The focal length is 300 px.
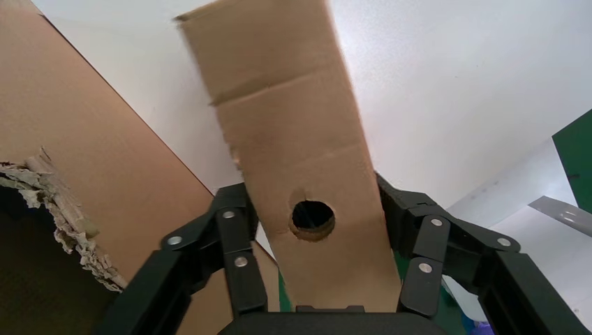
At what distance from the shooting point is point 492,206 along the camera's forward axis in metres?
0.426

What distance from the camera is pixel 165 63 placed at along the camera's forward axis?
0.290m

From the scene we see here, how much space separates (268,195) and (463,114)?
323mm

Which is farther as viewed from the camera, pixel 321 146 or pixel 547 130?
pixel 547 130

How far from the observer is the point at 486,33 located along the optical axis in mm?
325

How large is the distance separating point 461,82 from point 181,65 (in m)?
0.302

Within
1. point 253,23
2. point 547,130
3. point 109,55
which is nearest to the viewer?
point 253,23

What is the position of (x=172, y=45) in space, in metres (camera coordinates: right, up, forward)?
(-0.117, 0.119, 0.285)

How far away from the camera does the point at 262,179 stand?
4.98 inches

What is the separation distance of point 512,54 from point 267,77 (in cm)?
35.3

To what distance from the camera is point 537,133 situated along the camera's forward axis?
0.386 meters

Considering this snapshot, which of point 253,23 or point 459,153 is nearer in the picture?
point 253,23

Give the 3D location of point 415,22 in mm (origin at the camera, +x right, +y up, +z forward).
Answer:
(122, 153, 310)

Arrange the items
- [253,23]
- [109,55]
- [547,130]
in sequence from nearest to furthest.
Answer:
[253,23] < [109,55] < [547,130]

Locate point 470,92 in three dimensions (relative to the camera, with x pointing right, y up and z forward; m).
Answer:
(0.201, 0.091, 0.350)

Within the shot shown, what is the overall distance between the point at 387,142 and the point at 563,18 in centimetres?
23.0

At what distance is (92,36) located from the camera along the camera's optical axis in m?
0.275

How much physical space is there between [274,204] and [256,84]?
50mm

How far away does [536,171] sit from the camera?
0.413 m

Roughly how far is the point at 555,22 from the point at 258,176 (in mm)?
400

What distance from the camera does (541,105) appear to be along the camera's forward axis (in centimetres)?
37.0

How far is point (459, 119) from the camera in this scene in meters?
0.362

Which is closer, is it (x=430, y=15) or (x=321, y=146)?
(x=321, y=146)
